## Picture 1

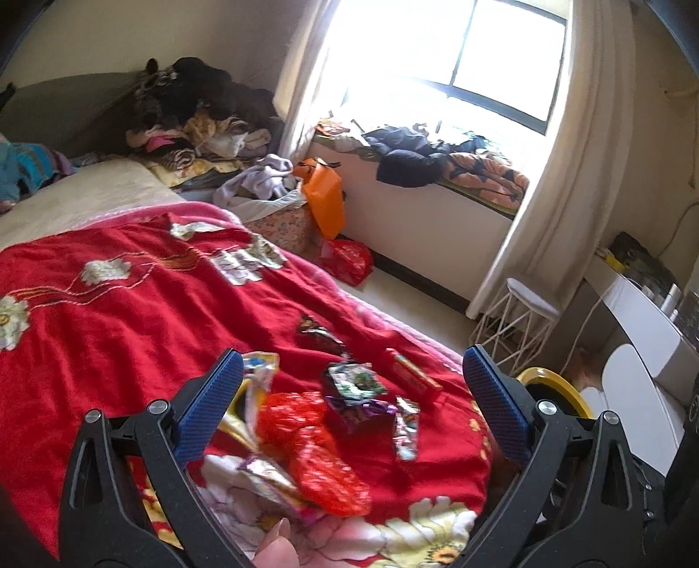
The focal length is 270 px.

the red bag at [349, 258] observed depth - 151cm
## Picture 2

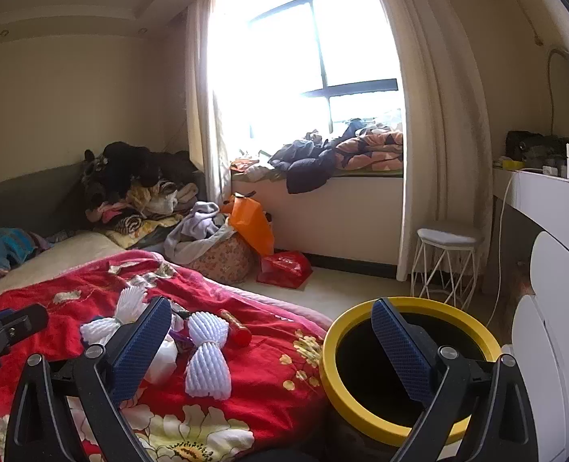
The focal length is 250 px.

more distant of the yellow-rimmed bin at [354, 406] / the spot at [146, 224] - the spot at [146, 224]
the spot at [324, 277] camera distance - 162cm
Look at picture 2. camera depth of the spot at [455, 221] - 107cm
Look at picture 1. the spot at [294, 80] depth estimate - 141cm
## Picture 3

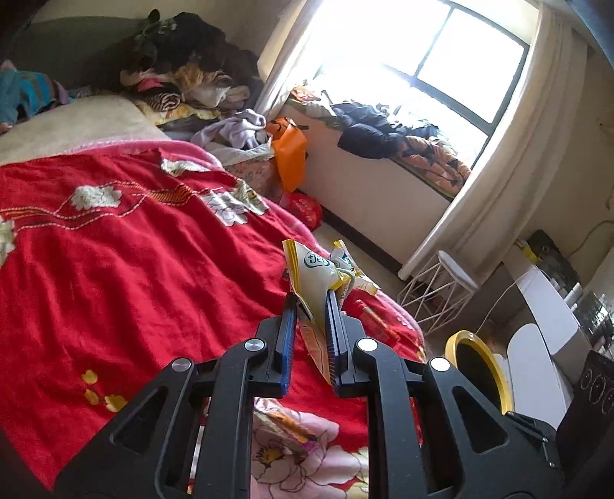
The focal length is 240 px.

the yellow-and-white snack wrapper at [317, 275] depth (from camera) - 12cm
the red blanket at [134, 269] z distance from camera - 22cm
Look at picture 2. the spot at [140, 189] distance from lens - 156cm
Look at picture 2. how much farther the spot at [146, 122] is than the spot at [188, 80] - 52cm
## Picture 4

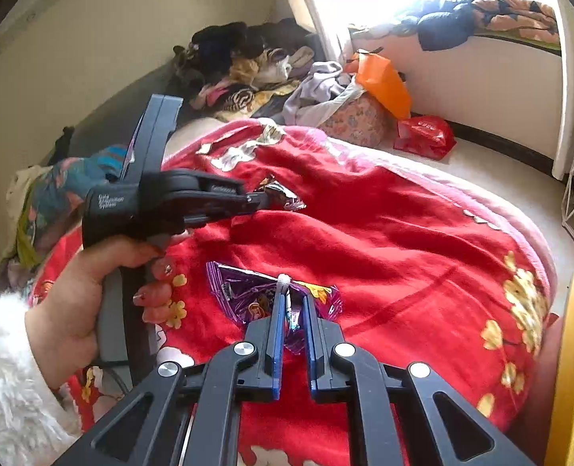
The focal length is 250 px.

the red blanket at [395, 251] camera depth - 18cm
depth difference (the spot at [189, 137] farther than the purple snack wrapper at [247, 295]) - 92cm
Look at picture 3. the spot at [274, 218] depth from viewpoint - 44cm
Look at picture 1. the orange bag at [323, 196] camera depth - 142cm
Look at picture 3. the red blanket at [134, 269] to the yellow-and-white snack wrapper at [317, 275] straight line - 23cm
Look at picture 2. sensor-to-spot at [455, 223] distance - 104cm
